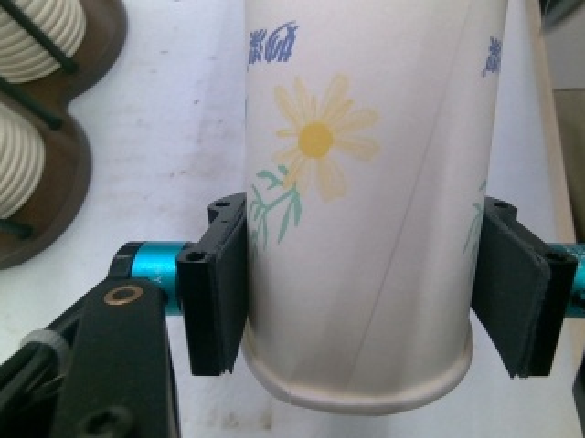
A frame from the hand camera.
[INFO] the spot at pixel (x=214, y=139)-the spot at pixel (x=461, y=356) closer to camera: the spot at pixel (x=461, y=356)
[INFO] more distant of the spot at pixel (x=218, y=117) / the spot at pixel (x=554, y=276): the spot at pixel (x=218, y=117)
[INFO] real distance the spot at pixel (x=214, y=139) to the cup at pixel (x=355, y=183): 6.9 inches
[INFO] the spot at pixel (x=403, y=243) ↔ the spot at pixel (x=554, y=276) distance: 1.0 inches
